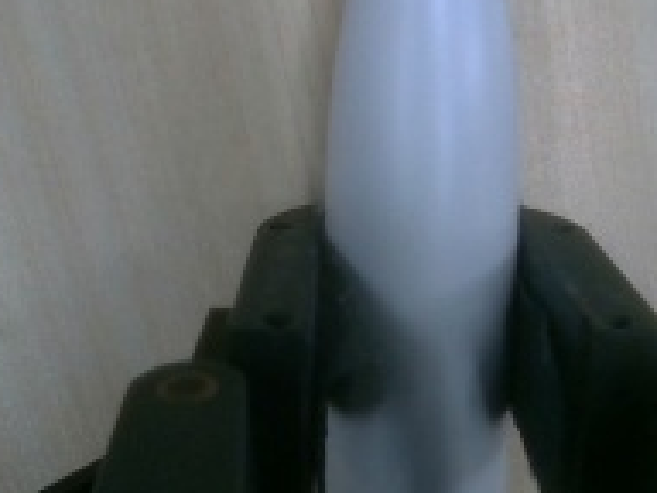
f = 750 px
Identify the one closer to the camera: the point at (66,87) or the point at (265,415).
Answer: The point at (265,415)
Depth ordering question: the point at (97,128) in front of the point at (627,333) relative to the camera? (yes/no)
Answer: No
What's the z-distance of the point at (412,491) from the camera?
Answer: 3.7 inches
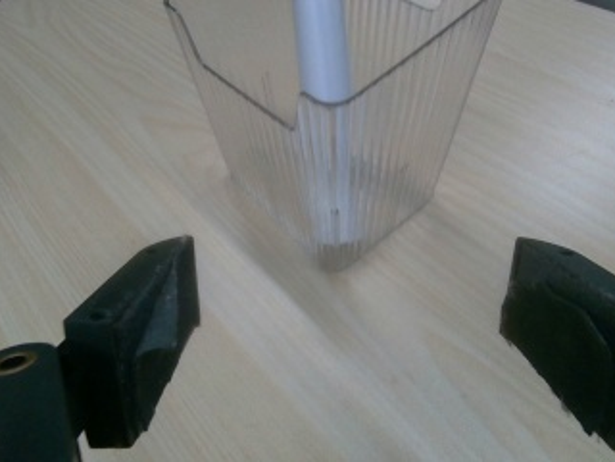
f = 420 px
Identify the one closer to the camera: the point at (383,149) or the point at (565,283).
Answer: The point at (565,283)
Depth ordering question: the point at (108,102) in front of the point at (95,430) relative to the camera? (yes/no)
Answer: No
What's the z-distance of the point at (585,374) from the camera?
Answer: 2.9 inches
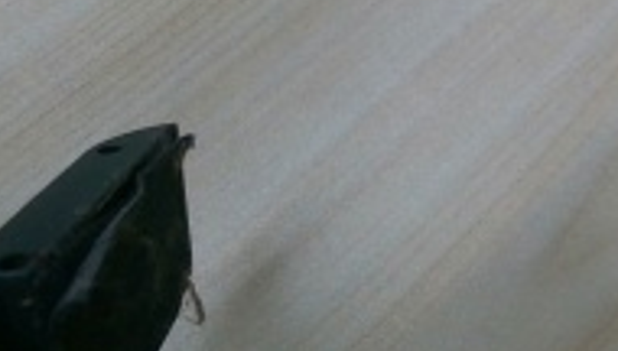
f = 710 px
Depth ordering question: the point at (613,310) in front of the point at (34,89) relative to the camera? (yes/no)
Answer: Yes
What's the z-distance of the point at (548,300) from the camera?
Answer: 4.6 inches
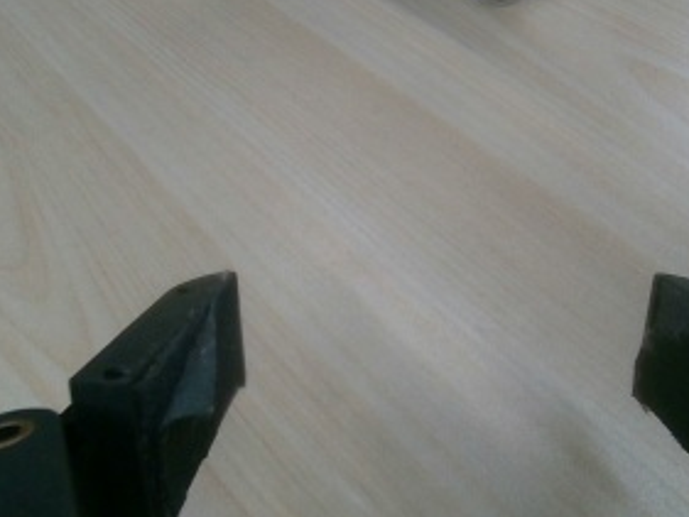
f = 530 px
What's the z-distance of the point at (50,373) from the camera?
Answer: 5.9 inches
